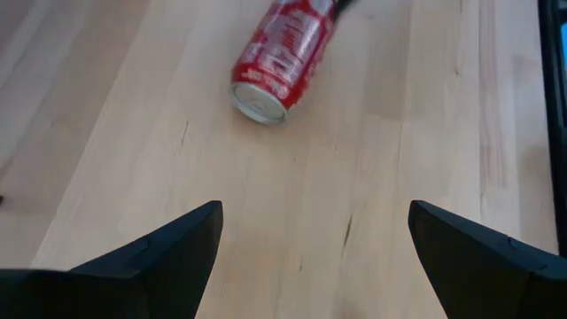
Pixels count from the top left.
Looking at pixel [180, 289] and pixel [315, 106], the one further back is pixel [315, 106].
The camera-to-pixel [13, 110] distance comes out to 0.237 m.
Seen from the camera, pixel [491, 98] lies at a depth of 0.334 m.
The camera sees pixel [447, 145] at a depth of 0.305 m.
